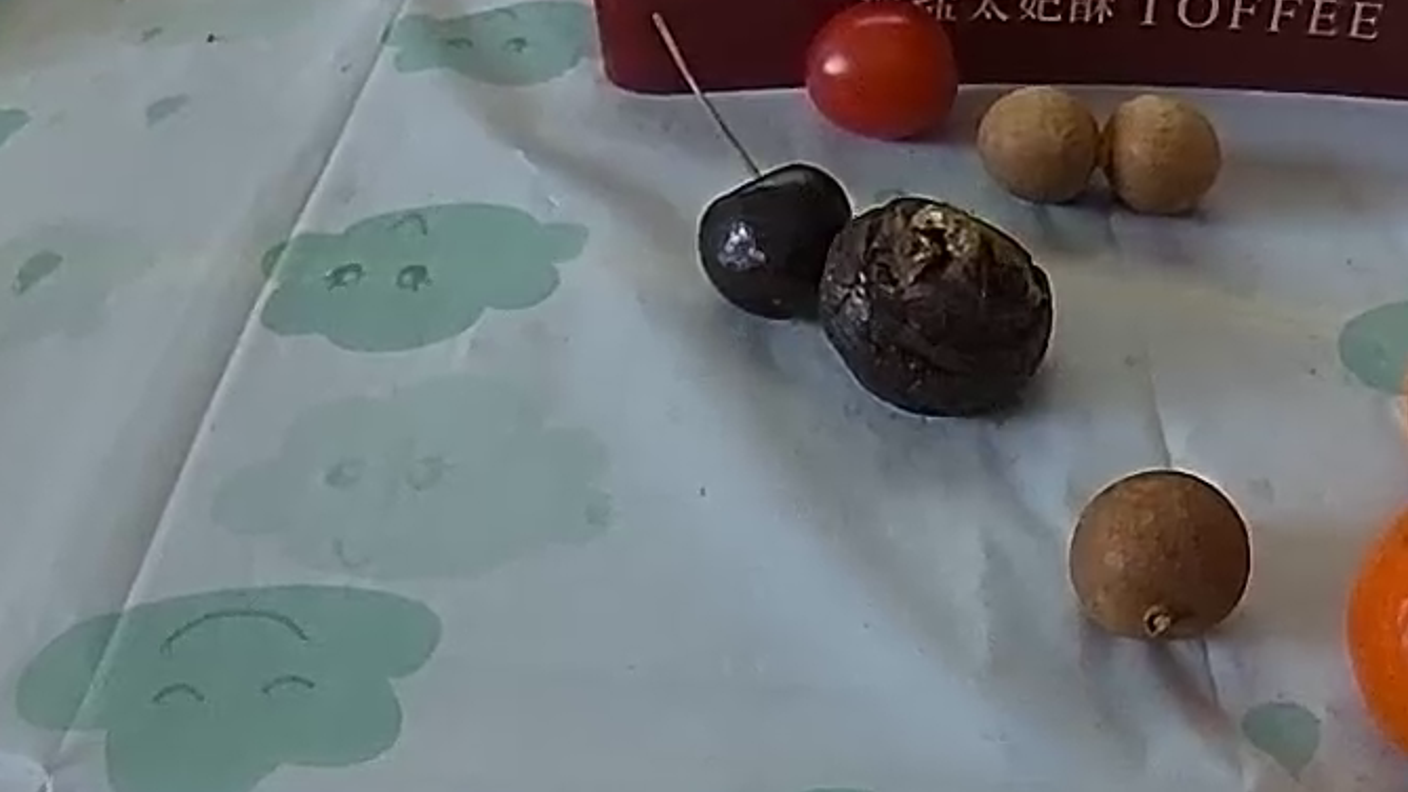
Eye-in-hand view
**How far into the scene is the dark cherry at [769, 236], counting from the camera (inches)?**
~8.4 in

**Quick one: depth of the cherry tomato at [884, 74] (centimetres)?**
~24.7 cm

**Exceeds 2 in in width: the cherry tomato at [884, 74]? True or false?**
false

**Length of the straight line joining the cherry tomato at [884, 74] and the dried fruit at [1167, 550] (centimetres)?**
~12.9 cm

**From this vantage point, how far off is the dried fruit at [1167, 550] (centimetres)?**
~16.8 cm

